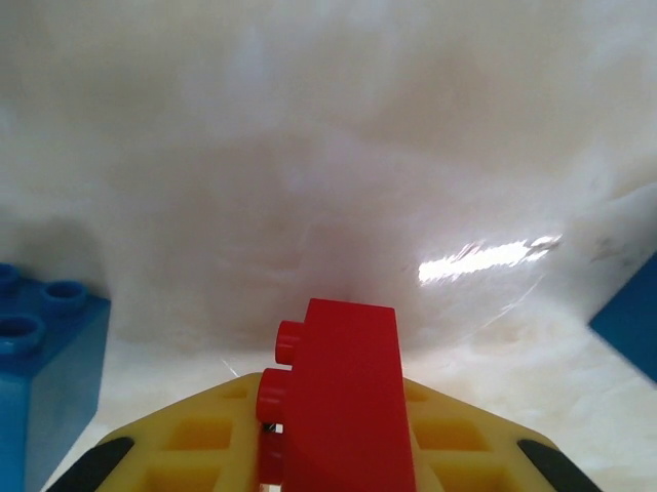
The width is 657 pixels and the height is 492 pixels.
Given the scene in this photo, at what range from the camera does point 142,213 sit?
3.72 inches

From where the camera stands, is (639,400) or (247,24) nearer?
(247,24)

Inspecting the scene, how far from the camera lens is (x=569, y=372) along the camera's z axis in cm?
11.0

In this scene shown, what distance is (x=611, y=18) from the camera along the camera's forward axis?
0.080 meters

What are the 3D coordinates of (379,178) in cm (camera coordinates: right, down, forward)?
(1.3, -1.6, 9.2)

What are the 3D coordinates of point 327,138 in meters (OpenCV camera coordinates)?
(0.001, -0.024, 0.088)

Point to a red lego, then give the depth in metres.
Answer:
(345, 391), 0.066 metres

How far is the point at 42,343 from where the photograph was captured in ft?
0.266

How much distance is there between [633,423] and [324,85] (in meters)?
0.128

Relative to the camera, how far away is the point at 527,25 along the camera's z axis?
0.081 metres

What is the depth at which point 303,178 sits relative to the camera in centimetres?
9.2

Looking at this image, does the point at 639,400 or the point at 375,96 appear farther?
the point at 639,400

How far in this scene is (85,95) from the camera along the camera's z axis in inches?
3.36

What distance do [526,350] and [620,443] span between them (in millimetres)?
48

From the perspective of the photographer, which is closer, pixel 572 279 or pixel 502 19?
pixel 502 19

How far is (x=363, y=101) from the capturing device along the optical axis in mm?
86

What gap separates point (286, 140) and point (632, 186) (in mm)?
80
